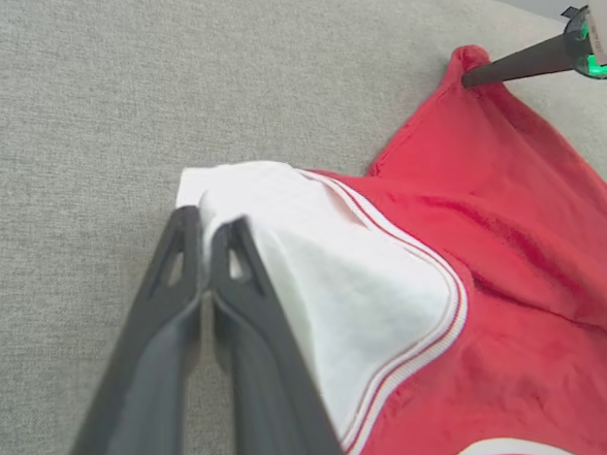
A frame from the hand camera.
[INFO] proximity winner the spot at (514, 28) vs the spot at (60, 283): the spot at (60, 283)
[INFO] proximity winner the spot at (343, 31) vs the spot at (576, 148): the spot at (343, 31)
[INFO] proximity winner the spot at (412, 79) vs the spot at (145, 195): the spot at (145, 195)
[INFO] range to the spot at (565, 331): 13.9 inches
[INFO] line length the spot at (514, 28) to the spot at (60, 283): 21.0 inches
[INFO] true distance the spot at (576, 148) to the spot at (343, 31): 9.1 inches
